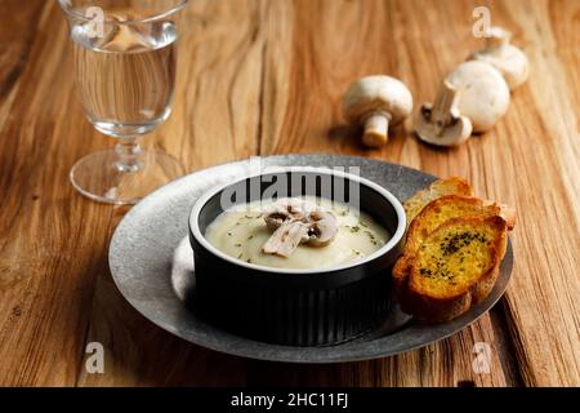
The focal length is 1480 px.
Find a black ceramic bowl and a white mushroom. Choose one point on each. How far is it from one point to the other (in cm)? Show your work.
Black ceramic bowl: at (295, 289), depth ≈ 70.8 cm
White mushroom: at (298, 226), depth ≈ 73.0 cm
Difference in the image plane ≈ 3.0 cm
Depth difference = 73.0 − 70.8 = 2.2 cm
Distance = √(difference in the image plane² + depth difference²) = √(3.0² + 2.2²) = 3.7 cm
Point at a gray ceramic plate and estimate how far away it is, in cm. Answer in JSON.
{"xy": [172, 267], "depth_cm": 77.8}
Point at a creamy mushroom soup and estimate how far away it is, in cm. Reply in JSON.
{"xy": [306, 254], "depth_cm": 72.4}
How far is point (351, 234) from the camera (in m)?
0.750
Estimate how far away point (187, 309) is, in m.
0.742
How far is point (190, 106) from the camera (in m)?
1.007
